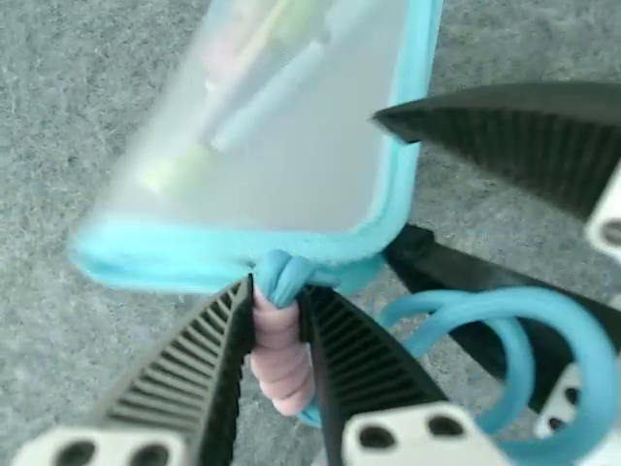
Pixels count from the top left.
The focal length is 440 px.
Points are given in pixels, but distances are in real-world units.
How far would I have to move to get from the point at (353, 323) to the point at (283, 403) in a straight line? Reply in plain English. Answer: Estimated: 1.7 inches.
How far would I have to move to get from the point at (130, 56) to the point at (262, 269) in a straight line? Reply in plain English. Answer: Estimated: 7.0 inches.
How far would I have to move to get from the point at (337, 176) to the point at (479, 175) in a straight line? Reply in plain English. Answer: Estimated: 3.0 inches.
What's the depth to the point at (130, 56)? Reply in plain English. Answer: Roughly 9.5 inches from the viewpoint.
closer one? the point at (479, 175) / the point at (447, 440)
Reply in plain English. Answer: I'd say the point at (447, 440).
